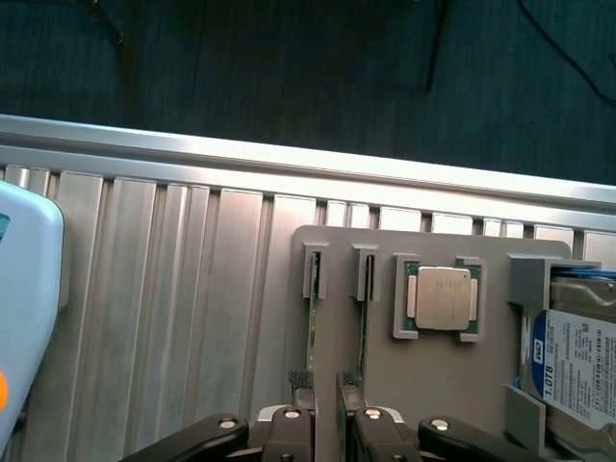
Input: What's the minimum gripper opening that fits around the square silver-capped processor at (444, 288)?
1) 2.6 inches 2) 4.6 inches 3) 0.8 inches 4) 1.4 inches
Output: 4
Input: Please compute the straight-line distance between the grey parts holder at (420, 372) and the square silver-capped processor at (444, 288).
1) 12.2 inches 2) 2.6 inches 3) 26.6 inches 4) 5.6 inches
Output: 2
